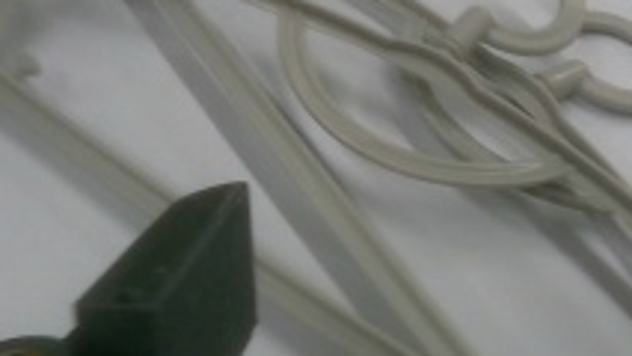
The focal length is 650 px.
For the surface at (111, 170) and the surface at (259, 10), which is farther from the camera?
surface at (259, 10)

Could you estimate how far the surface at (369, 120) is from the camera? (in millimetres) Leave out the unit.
245

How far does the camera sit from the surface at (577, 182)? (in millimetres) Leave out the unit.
215

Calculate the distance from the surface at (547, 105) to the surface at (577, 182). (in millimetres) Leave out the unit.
39

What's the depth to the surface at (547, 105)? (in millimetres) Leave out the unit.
239

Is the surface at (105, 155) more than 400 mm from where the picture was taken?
nope

